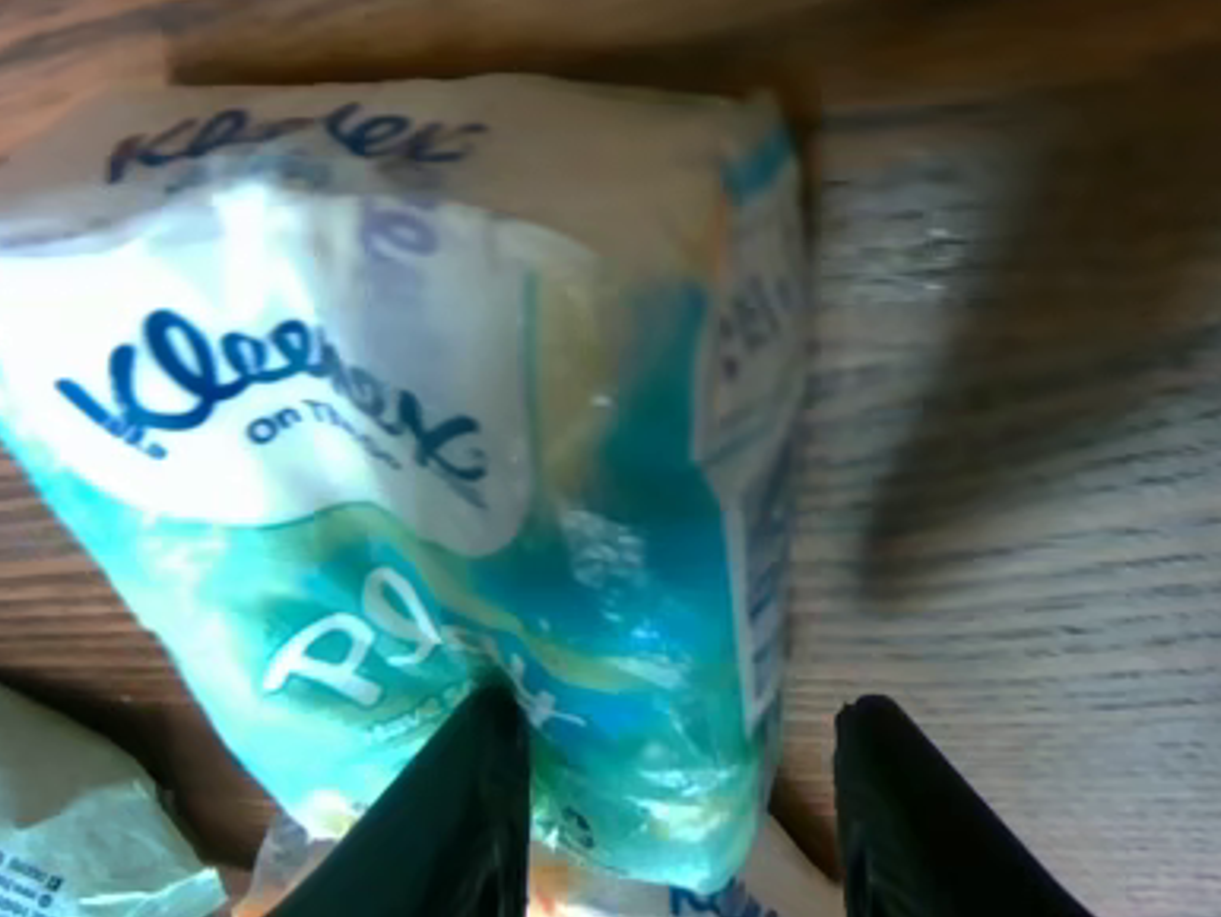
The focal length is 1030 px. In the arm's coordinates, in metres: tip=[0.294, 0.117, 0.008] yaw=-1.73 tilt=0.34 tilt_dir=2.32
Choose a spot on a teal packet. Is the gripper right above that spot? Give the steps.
Teal packet: pixel (363, 334)
Where the gripper would land: (708, 744)
Offset right in the picture ~ -0.022 m
Offset up in the picture ~ 0.046 m
Picture right, in the arm's axes = (cos(yaw), sin(yaw)) = (cos(-1.73), sin(-1.73)) = (-0.159, -0.987)
Picture up, in the arm's axes = (-sin(yaw), cos(yaw)) = (0.987, -0.159)
Move = offset right * picture right + offset up * picture up = -0.022 * (-0.159, -0.987) + 0.046 * (0.987, -0.159) = (0.049, 0.014) m
New position = tip + move = (0.294, 0.117) + (0.049, 0.014) = (0.343, 0.131) m
Distance to move = sqrt(0.049**2 + 0.014**2) = 0.051 m
Lined up (within 0.02 m)? 0.051 >= 0.02, so no
